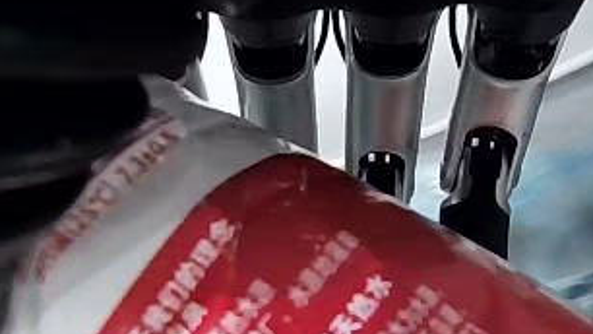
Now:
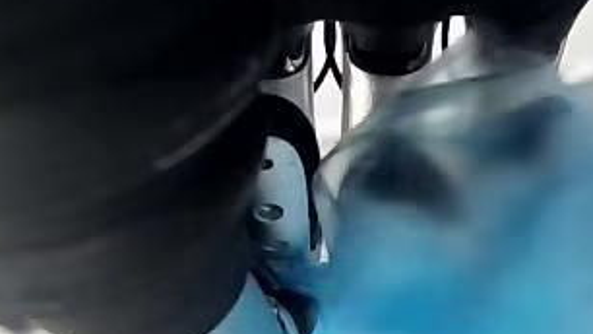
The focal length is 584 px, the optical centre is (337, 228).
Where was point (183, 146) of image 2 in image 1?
on the gripper
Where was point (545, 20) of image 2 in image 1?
on the gripper
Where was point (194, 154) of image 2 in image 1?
on the gripper
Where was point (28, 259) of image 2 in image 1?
on the gripper
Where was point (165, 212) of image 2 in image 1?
on the gripper
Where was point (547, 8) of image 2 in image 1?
on the gripper
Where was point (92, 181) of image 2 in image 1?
on the gripper
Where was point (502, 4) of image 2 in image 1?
on the gripper
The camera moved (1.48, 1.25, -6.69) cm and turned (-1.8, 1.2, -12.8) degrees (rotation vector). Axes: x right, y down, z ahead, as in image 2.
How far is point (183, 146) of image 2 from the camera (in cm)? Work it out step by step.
Same point in image 1: it moves with the camera, so can't triangulate
Depth ≈ 6.0 cm
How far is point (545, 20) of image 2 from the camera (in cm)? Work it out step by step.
Same point in image 1: it moves with the camera, so can't triangulate
Depth ≈ 7.9 cm
